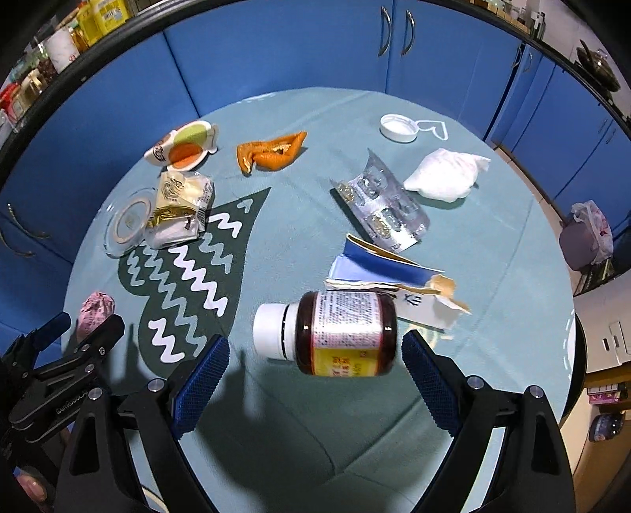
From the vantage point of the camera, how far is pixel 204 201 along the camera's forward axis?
7.07 inches

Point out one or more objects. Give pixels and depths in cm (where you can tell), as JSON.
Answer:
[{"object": "foil blister pack", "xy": [383, 209], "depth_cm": 17.1}, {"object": "orange peel", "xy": [272, 152], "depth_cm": 19.7}, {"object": "lined bin", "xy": [588, 237]}, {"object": "white tissue wad", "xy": [446, 174], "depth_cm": 16.0}, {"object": "gold snack wrapper", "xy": [178, 209], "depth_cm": 16.5}, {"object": "white lid", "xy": [398, 127], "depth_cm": 20.6}]

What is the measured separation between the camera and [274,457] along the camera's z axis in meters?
0.114

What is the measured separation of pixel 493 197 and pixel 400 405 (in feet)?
0.646

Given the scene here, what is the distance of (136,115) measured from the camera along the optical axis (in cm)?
20.9

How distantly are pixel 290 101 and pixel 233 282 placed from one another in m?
0.240

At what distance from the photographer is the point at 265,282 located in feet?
0.524

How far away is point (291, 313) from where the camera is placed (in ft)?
0.372

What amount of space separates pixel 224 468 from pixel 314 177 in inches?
9.05

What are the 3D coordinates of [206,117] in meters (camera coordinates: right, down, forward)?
(-0.151, -0.208, 0.264)

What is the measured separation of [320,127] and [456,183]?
0.146m

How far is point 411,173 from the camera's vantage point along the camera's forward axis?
7.48 inches

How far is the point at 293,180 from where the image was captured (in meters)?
0.193

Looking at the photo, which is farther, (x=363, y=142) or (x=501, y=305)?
(x=363, y=142)

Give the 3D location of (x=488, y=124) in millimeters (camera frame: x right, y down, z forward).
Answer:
(762, -635, 720)

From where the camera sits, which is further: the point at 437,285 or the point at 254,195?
the point at 254,195

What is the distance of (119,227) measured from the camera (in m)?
0.195

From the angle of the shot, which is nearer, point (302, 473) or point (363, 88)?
point (302, 473)
